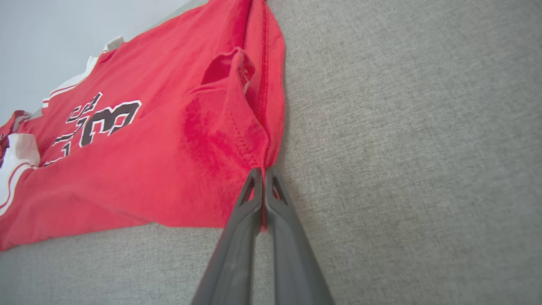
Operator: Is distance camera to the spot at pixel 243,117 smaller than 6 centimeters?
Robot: No.
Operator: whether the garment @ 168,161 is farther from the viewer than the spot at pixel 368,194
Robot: Yes.
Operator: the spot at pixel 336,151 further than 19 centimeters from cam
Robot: No.
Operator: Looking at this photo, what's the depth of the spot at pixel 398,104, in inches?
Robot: 4.2 inches.
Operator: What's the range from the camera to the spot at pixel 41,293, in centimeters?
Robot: 16.1 centimeters.
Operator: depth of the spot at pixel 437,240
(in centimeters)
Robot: 8.2 centimeters.
